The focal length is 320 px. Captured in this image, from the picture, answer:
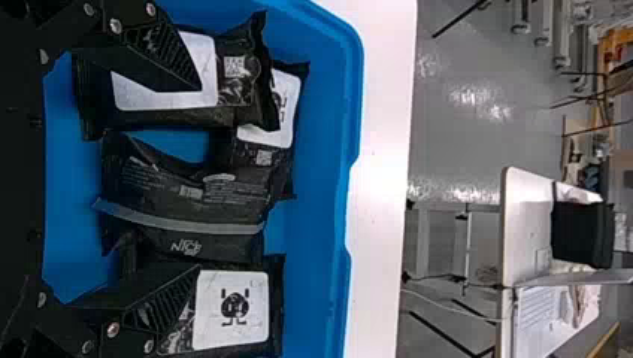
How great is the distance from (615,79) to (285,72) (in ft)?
14.660

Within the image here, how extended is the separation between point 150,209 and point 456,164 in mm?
2186

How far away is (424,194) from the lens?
74.92 inches

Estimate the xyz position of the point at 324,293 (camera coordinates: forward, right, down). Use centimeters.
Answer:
(28.4, 0.7, 10.2)

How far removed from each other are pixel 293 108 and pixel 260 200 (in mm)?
92

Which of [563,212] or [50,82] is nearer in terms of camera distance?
[50,82]

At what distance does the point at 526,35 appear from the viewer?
2.930 m

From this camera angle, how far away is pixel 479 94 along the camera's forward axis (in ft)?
7.729

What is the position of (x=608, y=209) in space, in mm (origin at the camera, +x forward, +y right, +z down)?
(1040, 947, 104)

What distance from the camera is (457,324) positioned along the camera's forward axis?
215.1 centimetres

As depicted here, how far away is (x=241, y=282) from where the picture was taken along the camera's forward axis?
267 mm

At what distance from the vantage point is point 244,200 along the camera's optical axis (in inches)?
9.81

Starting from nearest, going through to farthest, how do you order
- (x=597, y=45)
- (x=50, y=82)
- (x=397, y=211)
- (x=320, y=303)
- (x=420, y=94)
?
(x=50, y=82), (x=320, y=303), (x=397, y=211), (x=420, y=94), (x=597, y=45)

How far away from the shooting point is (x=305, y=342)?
11.44 inches

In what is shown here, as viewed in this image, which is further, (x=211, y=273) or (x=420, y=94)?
(x=420, y=94)

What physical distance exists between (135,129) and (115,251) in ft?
0.294

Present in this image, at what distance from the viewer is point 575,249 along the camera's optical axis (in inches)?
41.18

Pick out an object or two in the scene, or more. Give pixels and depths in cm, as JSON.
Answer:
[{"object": "white-labelled packet", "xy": [244, 70], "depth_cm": 23.1}, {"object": "black packet", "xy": [190, 202], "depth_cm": 21.9}]
